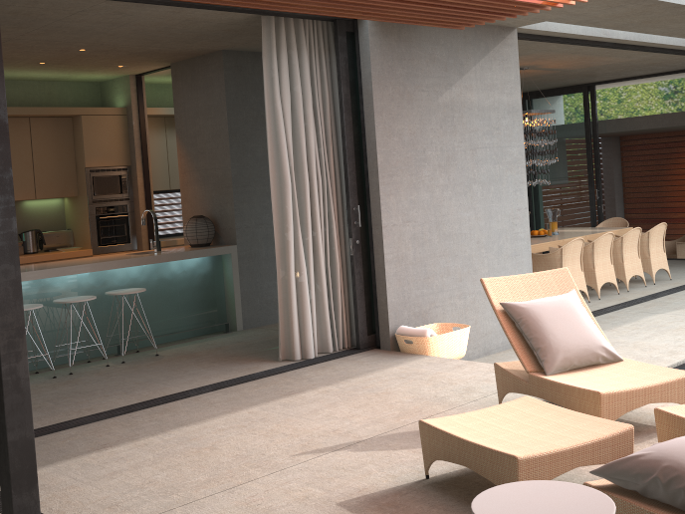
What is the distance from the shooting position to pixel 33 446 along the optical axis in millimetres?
3938

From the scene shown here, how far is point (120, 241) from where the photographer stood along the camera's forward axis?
10.6 metres

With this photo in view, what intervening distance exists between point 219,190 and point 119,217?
6.04ft

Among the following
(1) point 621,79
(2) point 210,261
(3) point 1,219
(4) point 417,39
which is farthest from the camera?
(1) point 621,79

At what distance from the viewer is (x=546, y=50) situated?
11.0m

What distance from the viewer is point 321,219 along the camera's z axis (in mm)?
7690

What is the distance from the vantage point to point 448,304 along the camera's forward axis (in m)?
8.30

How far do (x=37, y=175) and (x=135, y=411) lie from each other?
4.80 meters

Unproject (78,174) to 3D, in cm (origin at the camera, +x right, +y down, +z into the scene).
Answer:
(-314, -98, 1042)

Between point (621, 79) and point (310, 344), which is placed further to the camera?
point (621, 79)

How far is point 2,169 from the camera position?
3809 mm

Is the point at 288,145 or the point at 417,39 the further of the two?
the point at 417,39

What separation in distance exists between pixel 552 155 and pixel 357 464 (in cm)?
1300

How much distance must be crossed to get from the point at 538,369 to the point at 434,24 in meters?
3.36

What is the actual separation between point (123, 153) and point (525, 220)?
4860 mm

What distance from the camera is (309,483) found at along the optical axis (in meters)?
4.55

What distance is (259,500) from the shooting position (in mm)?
4364

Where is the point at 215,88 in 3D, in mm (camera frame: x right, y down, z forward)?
(-1346, -1791, 9249)

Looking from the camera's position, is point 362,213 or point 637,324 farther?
point 637,324

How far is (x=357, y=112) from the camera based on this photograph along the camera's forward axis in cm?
777

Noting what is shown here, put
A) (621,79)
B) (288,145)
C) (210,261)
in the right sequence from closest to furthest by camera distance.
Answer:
(288,145), (210,261), (621,79)

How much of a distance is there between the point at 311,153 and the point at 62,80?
4.51m

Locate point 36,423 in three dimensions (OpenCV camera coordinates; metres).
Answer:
(-2.08, 1.13, 6.07)
